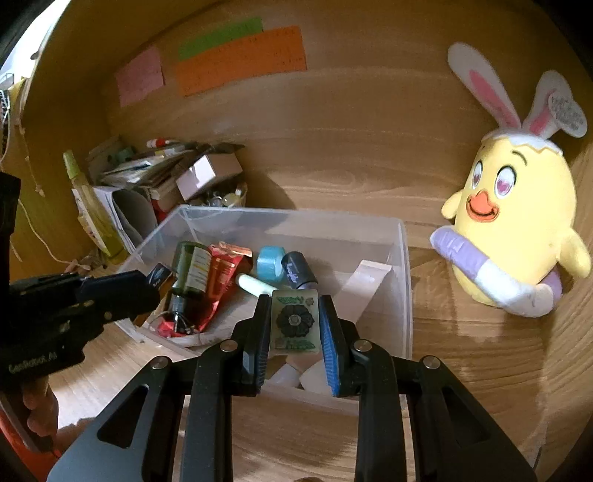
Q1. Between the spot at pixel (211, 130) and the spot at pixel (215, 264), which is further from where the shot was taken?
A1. the spot at pixel (211, 130)

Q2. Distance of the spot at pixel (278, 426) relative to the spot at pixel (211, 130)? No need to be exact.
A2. approx. 15 in

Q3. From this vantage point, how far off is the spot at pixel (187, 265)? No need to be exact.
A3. approx. 8 in

